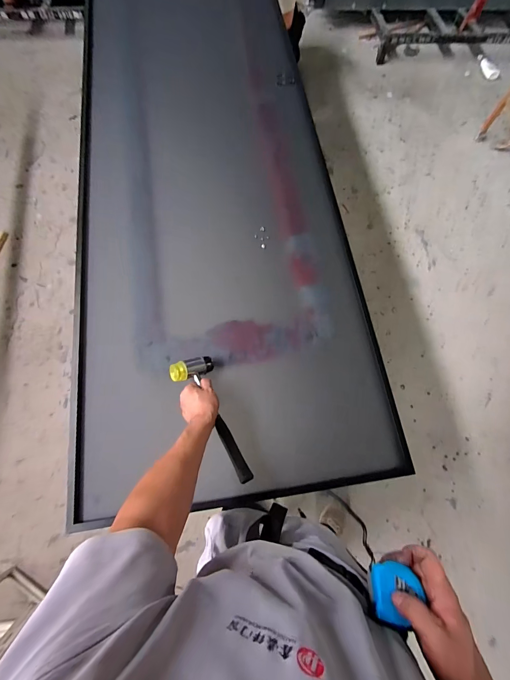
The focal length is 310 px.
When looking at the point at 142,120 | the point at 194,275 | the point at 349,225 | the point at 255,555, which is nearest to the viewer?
the point at 255,555

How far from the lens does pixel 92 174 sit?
0.950 metres

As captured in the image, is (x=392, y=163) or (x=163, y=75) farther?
(x=392, y=163)

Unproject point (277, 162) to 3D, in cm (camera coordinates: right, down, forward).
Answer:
(7.0, -55.4, 96.6)

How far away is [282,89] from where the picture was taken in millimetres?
1092

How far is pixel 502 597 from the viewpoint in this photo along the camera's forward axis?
4.297 feet

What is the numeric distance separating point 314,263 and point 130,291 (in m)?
0.502

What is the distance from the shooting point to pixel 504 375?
1.579 metres

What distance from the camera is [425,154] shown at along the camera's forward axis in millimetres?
2178

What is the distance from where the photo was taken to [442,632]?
346mm

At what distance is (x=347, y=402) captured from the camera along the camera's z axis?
0.784 m

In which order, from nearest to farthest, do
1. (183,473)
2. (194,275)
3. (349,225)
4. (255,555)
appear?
(255,555)
(183,473)
(194,275)
(349,225)

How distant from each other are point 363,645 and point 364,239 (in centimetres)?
192.7

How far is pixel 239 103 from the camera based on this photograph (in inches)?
41.51

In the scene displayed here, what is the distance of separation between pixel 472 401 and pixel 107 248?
5.710ft

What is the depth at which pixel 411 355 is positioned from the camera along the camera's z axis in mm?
1634

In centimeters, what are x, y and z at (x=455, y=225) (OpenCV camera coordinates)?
(124.8, -71.3, 192.5)

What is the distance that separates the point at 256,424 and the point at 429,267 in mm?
1600

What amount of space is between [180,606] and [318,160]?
1131 millimetres

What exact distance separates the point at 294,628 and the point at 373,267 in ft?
5.905

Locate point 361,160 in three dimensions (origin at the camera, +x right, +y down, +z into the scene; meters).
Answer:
(0.731, -1.224, 2.118)

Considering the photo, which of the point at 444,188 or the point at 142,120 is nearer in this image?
the point at 142,120

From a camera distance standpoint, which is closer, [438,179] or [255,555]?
[255,555]
